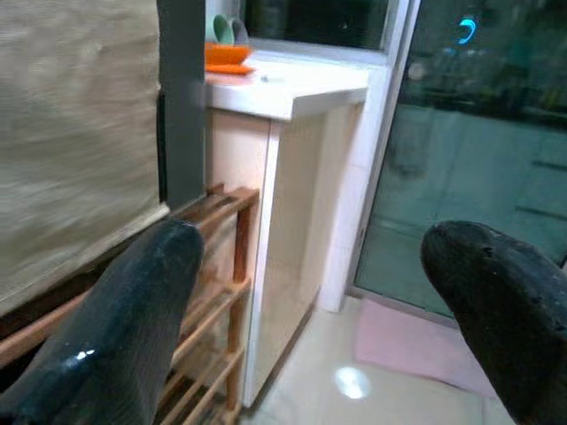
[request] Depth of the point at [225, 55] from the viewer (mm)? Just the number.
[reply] 832
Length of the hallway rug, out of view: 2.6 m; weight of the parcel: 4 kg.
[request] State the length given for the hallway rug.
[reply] 2.6 m
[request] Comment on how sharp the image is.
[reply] The image is rather soft and blurry.
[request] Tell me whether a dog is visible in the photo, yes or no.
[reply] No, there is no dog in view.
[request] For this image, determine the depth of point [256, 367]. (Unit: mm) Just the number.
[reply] 809
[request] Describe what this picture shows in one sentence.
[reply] Two dark gripper fingers frame an indoor view of a slatted wooden rack, a cabinet with a white top, a glass door and a pink mat on a pale shiny floor.
